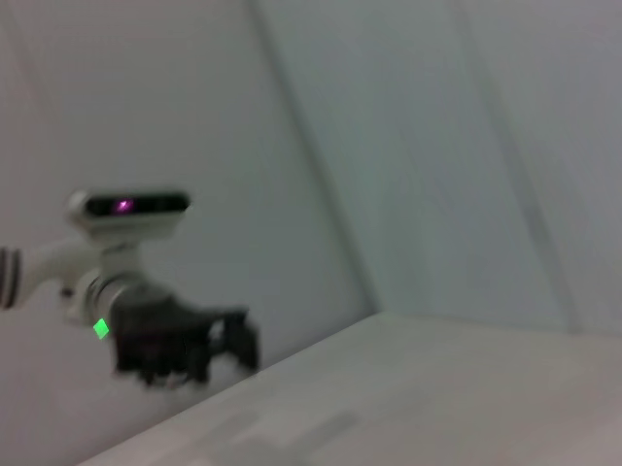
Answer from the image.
Out of pixel [221, 107] and pixel [591, 117], closest to the camera is pixel [591, 117].
Pixel [211, 259] and pixel [422, 334] sit about 34.2 centimeters from each other.
Pixel [422, 334] sits 80.6 centimeters from the camera.
Of pixel [211, 259] and pixel [543, 324], the lower depth value goes to pixel [543, 324].
The range from the camera to pixel [296, 314] is 96.0 centimeters.
In this image, the depth of pixel [262, 79] is roughly 97.9 centimeters.
